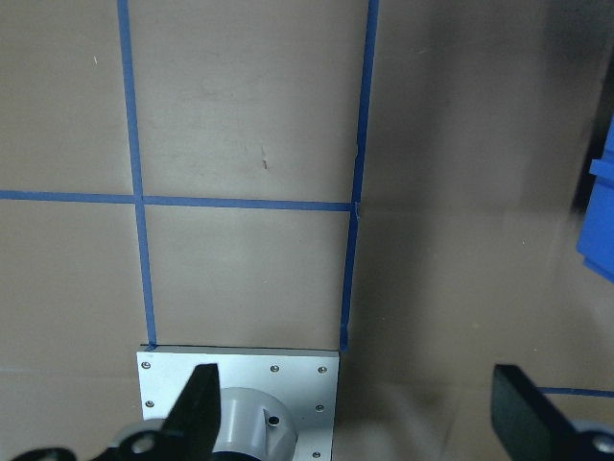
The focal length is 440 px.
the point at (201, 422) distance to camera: 4.8 in
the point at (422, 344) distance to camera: 22.0 in
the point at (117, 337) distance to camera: 21.6 in
